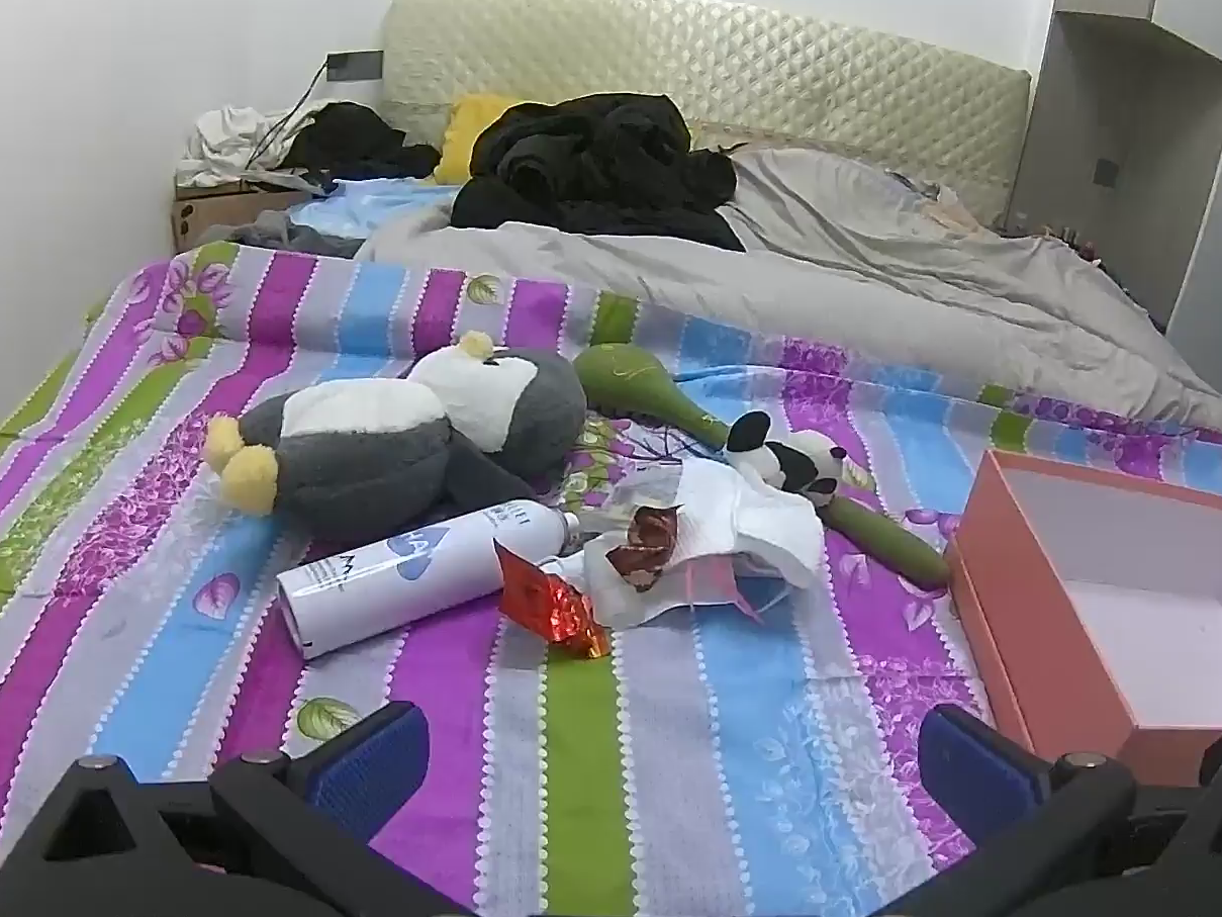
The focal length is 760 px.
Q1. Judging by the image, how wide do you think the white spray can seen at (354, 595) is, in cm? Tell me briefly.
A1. The white spray can seen at (354, 595): about 5.7 cm.

